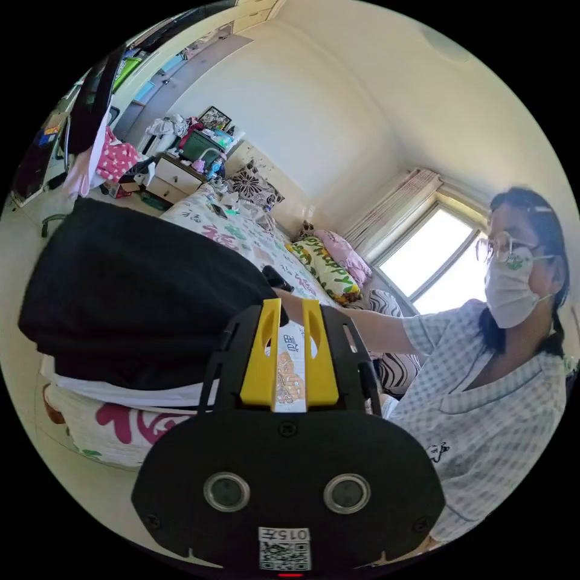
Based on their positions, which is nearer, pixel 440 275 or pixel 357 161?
pixel 440 275

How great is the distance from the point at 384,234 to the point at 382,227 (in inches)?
3.99

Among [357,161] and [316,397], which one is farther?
[357,161]

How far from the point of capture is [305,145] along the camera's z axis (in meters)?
1.57

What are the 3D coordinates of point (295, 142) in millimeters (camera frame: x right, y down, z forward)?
(42, -1808, 1526)

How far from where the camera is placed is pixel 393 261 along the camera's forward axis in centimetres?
197.2

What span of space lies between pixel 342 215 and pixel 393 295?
1.45 metres

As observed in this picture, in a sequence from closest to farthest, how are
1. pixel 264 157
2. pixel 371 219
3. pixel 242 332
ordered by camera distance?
pixel 242 332 → pixel 264 157 → pixel 371 219

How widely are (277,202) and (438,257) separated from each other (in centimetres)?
202.3

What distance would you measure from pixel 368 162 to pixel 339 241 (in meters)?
1.39

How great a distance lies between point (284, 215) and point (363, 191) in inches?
50.80

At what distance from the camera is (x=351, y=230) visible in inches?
86.79

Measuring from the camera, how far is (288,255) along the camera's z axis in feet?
4.63

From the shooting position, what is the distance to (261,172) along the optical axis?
1.62 m

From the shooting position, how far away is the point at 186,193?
1166mm

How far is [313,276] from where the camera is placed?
160.1 cm

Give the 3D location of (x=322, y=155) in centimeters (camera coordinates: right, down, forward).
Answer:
(38.8, -176.5, 169.1)

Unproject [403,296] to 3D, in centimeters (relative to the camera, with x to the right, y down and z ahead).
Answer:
(124.3, 1.4, 164.1)

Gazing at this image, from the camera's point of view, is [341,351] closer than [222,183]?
Yes

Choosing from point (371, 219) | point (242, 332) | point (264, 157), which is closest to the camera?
point (242, 332)

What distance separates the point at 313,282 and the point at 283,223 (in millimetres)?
1080

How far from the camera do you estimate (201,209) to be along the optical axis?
31.58 inches

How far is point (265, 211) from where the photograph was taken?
1668mm
